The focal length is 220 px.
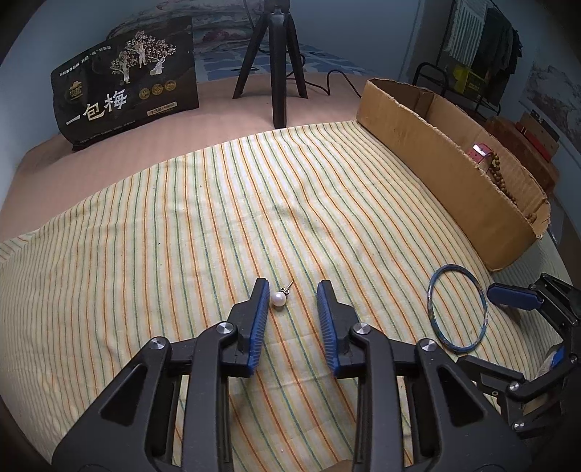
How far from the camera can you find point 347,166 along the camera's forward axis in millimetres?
203

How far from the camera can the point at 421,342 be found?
66mm

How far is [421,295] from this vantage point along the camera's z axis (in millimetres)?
129

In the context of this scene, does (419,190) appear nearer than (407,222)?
No

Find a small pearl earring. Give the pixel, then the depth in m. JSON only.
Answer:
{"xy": [278, 300], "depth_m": 0.121}

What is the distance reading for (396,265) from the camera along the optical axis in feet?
0.468

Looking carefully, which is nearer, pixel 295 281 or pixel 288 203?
pixel 295 281

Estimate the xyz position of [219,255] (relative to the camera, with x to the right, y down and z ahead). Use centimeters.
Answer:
(-4.5, 1.7, 13.8)

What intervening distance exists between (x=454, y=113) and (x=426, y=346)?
360 mm

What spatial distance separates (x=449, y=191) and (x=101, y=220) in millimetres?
314

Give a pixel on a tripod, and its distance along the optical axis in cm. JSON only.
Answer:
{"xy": [278, 65], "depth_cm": 21.3}

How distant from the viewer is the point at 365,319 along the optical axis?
0.391 ft

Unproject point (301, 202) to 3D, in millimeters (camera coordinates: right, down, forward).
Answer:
(8, -21, 170)

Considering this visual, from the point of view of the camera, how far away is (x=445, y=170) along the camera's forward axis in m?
0.163

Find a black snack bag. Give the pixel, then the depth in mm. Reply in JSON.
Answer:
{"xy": [124, 84], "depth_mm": 193}

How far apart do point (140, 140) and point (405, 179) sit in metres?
0.313

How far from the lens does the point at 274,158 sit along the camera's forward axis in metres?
0.200

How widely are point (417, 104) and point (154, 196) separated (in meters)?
0.378

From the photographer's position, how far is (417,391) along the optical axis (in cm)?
5.3

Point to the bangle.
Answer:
(454, 268)

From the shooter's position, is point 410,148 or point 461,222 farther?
point 410,148
